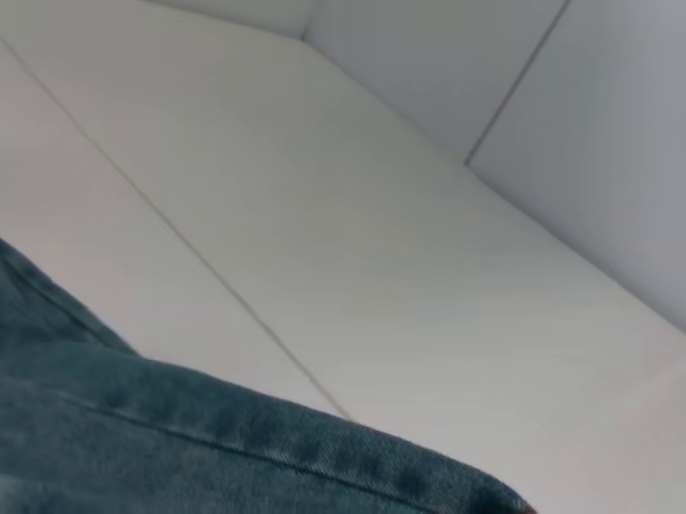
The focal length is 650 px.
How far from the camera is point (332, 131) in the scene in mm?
792

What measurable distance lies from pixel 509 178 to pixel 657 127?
0.191 metres

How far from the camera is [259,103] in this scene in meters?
0.747

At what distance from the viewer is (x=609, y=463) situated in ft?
1.506

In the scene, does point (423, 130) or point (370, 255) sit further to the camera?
point (423, 130)

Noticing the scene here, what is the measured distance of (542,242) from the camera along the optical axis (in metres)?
0.821

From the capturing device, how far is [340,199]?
2.047ft

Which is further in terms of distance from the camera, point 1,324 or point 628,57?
point 628,57

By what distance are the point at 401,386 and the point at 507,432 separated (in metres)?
0.080

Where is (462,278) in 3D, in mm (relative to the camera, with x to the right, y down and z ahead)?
(105, 19, 605)

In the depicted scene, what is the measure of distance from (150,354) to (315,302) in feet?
0.464

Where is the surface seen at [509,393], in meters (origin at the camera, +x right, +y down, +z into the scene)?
(0.116, 0.098, 0.474)

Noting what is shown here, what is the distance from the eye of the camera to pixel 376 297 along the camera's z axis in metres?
0.497

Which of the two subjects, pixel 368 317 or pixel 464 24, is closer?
pixel 368 317

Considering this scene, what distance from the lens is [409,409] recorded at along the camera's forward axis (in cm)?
40.0

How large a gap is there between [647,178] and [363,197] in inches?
14.68

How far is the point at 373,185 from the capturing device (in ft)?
2.301
